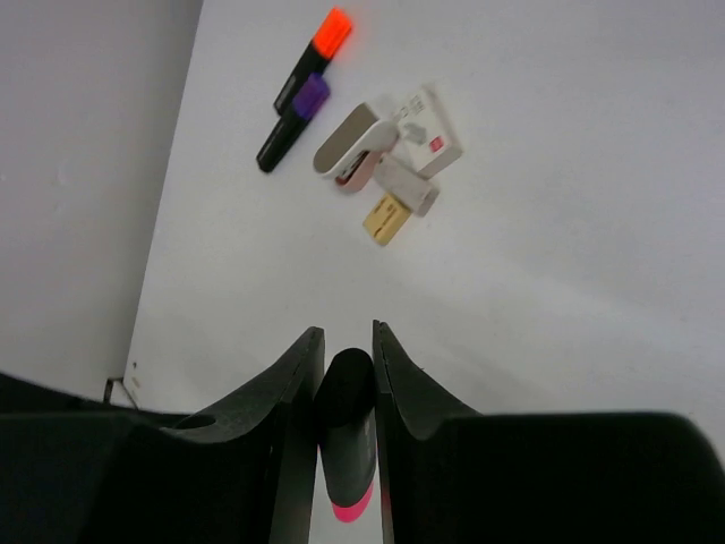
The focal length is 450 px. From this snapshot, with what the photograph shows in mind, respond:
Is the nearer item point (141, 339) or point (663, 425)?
point (663, 425)

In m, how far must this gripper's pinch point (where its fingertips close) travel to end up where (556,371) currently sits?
0.146

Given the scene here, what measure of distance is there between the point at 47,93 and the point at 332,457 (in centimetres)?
62.2

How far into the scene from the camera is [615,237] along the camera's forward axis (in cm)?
22.5

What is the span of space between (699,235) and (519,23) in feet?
0.529

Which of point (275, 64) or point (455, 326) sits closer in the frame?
point (455, 326)

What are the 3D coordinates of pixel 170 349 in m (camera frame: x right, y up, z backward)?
(-0.246, -0.094, -0.565)

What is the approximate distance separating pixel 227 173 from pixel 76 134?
24.2 cm

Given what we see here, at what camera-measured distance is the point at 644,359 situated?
0.213 metres

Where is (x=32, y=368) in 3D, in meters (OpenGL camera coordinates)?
(-0.459, -0.129, -0.610)

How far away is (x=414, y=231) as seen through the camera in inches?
12.31

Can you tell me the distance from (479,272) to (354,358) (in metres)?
0.168

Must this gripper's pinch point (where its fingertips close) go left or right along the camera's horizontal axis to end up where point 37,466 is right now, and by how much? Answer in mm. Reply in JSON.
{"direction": "left", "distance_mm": 18}

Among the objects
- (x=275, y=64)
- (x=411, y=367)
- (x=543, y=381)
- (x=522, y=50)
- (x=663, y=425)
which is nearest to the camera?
(x=663, y=425)

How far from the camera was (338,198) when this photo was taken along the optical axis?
369mm

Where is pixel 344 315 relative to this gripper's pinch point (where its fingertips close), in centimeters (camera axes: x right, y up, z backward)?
(-1.0, -1.3, -20.5)

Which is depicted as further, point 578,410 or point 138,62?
point 138,62

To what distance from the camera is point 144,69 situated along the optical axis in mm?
605

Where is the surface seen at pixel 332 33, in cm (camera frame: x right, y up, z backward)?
(-2.7, 19.9, -36.6)

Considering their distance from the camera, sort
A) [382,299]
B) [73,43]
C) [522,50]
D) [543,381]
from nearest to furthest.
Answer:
[543,381]
[522,50]
[382,299]
[73,43]

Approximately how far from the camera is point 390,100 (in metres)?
0.336

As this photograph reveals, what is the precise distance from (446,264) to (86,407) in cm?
21.2

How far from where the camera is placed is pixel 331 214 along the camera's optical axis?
1.224ft

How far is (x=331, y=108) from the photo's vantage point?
0.382 m

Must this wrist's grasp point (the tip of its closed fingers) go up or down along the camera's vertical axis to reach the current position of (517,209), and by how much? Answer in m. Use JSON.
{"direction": "up", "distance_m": 0.058}

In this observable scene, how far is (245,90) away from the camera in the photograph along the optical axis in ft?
1.584

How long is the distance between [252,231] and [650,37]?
35.4cm
